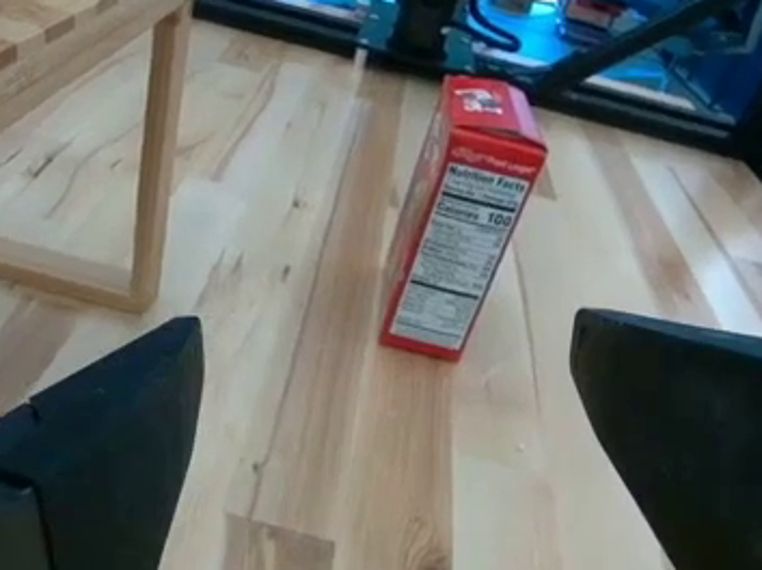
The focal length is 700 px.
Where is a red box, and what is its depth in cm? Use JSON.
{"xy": [480, 163], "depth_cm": 30.2}
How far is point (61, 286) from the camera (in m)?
0.34
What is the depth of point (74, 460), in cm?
6.6
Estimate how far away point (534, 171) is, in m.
0.30
